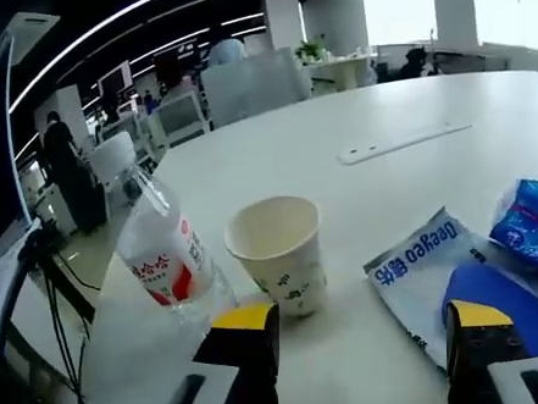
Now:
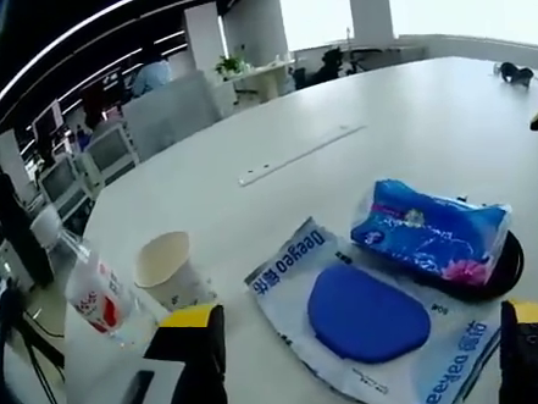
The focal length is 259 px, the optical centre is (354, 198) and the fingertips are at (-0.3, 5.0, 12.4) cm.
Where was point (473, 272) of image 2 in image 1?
out of view
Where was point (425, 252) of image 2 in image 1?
out of view
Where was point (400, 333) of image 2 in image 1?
[535, 339]
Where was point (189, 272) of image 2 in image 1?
[314, 249]
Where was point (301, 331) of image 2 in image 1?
[435, 331]
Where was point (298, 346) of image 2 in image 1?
[432, 348]
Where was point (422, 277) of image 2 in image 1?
out of view
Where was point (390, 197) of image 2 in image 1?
[532, 198]
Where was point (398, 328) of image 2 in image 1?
[533, 334]
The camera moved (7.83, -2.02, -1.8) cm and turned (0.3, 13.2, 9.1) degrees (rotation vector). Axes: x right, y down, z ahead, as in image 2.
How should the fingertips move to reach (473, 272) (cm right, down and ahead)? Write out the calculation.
In image 1: out of view, so can't triangulate
Depth ≈ 17.9 cm
Right of the camera ≈ 9.2 cm
Down from the camera ≈ 5.7 cm
Offset = (right, down, depth) - fingertips = (9.2, 5.7, 17.9) - (-0.3, 5.0, 12.4) = (9.5, 0.7, 5.5) cm
Between the fingers? no
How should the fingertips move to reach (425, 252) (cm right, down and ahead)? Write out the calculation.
In image 1: out of view, so can't triangulate
Depth ≈ 21.5 cm
Right of the camera ≈ 6.1 cm
Down from the camera ≈ 4.7 cm
Offset = (right, down, depth) - fingertips = (6.1, 4.7, 21.5) - (-0.3, 5.0, 12.4) = (6.4, -0.3, 9.1) cm
Between the fingers? no
